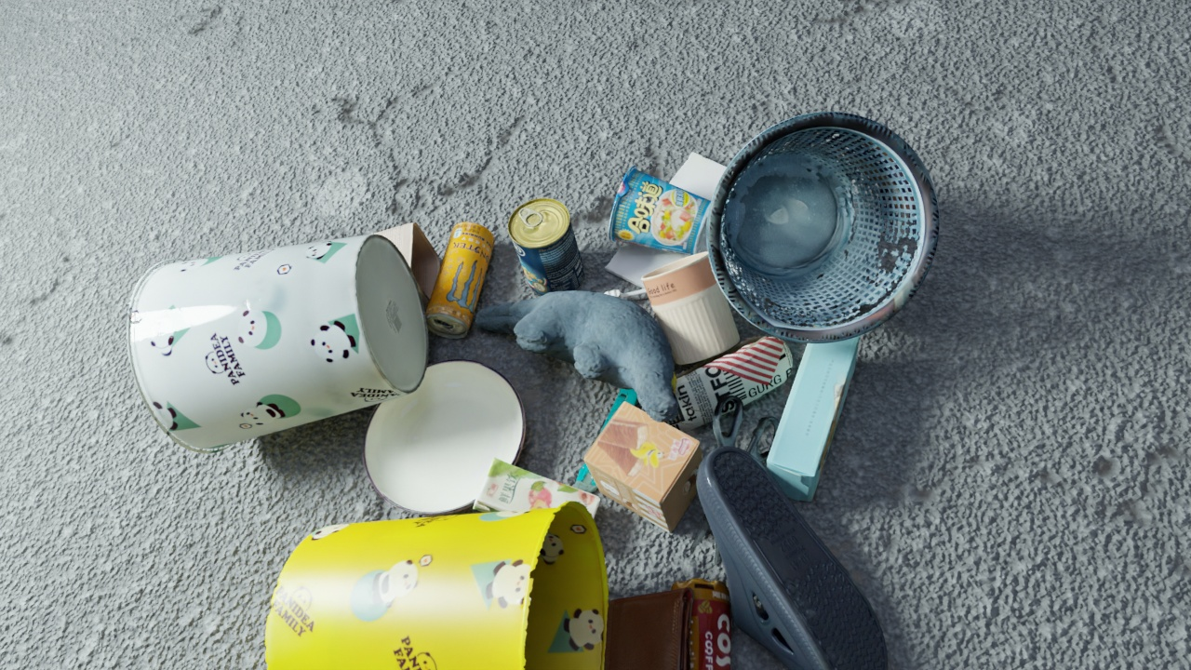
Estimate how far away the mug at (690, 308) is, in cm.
97.3
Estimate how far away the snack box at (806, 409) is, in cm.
89.6
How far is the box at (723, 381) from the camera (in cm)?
95.1
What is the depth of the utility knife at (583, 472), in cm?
96.4
